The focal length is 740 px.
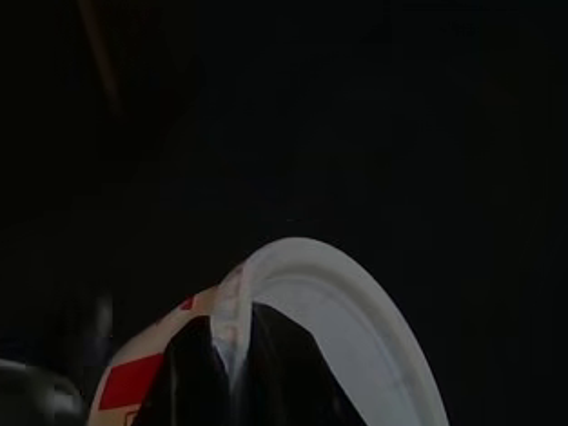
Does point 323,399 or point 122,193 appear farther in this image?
point 122,193

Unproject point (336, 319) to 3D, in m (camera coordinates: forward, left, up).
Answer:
(0.159, -0.010, -0.022)

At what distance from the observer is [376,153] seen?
0.556 m

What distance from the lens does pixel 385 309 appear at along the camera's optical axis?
16.6 cm

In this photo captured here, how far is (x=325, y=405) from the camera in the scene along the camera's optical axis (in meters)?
0.083

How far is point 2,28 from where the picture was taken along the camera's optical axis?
1.784ft

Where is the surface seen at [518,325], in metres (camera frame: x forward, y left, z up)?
(0.547, -0.159, -0.078)

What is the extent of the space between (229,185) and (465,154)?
0.174 metres

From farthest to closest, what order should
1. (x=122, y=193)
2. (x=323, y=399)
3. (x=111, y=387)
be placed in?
(x=122, y=193), (x=111, y=387), (x=323, y=399)

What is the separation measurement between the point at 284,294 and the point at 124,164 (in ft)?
1.345

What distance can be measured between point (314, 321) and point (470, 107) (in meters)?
0.446

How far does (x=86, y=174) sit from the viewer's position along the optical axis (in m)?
0.535

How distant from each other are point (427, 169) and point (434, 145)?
0.019 m

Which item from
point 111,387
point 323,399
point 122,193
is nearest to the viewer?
point 323,399

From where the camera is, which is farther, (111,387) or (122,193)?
(122,193)

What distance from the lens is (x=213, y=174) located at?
0.542 meters

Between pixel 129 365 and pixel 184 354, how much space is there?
0.140 ft

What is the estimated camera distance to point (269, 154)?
54.8 centimetres

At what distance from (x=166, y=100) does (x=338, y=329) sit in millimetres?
416

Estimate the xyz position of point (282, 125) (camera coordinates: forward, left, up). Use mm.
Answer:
(552, 3, 65)

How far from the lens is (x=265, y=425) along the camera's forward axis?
82 mm

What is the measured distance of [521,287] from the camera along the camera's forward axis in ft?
1.811
